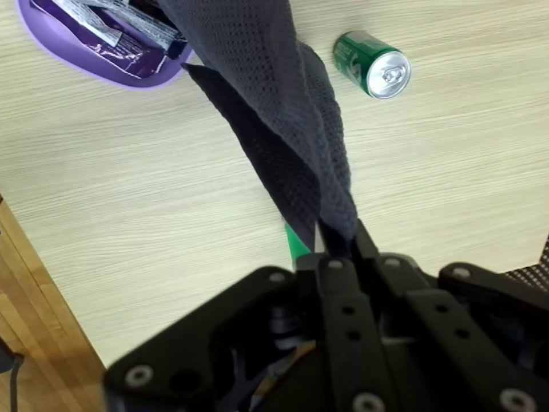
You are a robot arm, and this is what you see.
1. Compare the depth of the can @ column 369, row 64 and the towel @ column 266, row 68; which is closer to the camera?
The towel
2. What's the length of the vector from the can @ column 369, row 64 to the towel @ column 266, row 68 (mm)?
Around 320 mm
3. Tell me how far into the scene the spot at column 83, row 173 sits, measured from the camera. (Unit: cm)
Around 55.9 cm
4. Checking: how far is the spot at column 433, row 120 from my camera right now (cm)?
Around 63.9 cm
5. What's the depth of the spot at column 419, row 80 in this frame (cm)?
Around 59.5 cm
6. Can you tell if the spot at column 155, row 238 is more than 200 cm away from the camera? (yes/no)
No
